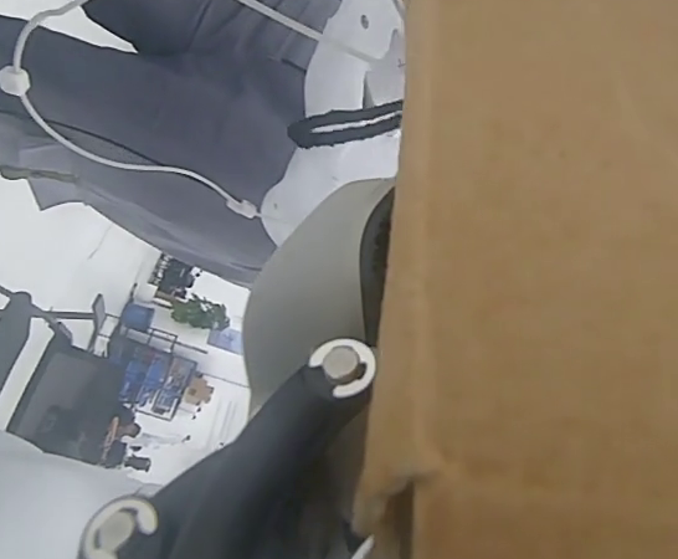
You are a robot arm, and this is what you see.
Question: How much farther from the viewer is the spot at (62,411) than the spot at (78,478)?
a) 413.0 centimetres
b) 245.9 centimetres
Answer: b

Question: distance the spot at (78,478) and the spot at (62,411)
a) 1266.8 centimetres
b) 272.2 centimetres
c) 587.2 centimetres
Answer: b

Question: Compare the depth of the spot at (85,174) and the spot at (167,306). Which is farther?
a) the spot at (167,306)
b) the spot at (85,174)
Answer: a

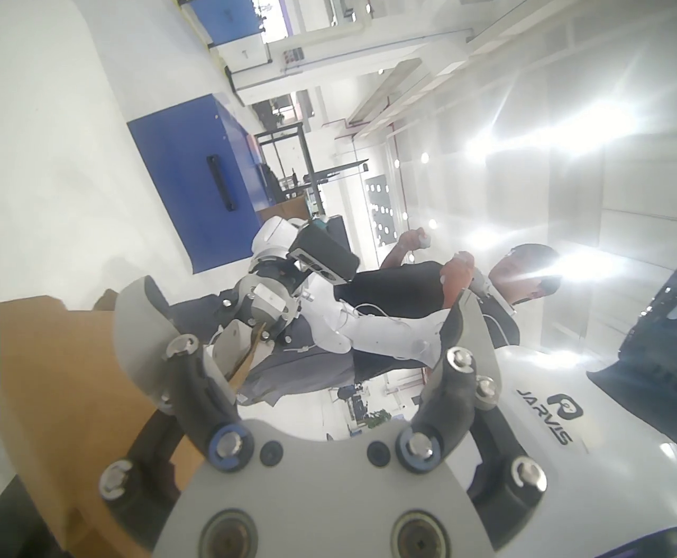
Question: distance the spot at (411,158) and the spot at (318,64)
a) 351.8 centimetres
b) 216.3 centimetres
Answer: a

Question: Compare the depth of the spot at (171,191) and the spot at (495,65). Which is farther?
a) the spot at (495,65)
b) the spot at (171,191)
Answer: a

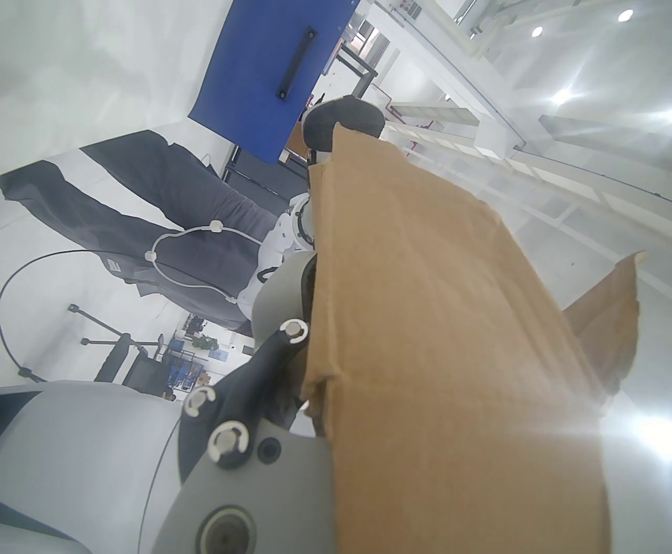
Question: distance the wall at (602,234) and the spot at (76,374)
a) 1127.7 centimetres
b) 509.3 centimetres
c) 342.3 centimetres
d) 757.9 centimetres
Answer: d

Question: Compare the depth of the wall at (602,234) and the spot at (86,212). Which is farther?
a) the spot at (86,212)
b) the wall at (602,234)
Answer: b

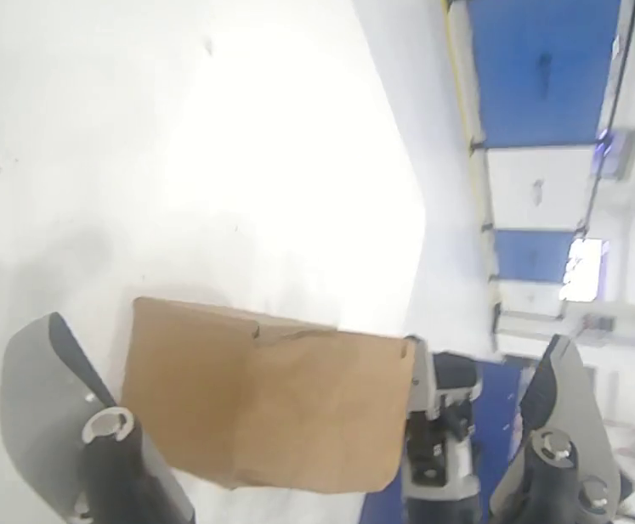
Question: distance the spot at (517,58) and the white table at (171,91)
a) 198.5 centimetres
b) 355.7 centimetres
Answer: b

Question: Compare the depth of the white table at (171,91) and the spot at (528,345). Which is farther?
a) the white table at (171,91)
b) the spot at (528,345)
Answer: b

